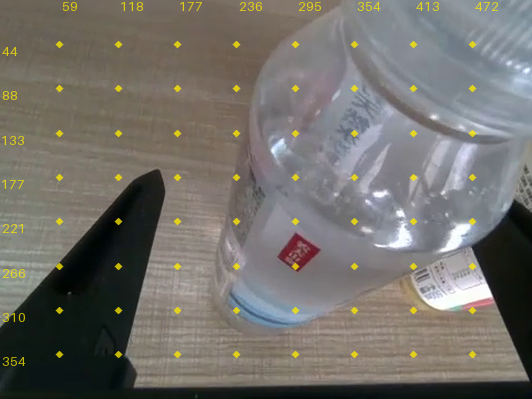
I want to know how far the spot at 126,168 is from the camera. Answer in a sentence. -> The spot at 126,168 appears at a camera distance of 22.4 cm.
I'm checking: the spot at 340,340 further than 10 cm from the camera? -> yep
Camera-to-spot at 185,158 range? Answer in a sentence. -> The z-distance from the camera to the spot at 185,158 is 23.6 cm.
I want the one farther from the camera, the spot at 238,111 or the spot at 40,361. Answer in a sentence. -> Comparing the spot at 238,111 with the spot at 40,361, the object at greater depth is the spot at 238,111.
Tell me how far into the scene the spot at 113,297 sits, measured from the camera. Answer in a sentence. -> Looking through the camera, the spot at 113,297 is about 8.4 cm away.
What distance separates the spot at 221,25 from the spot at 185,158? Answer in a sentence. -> The 3D distance between the spot at 221,25 and the spot at 185,158 comes to 12.7 cm.
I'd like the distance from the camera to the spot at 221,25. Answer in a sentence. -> The estimated depth of the spot at 221,25 from the camera is 29.1 cm.
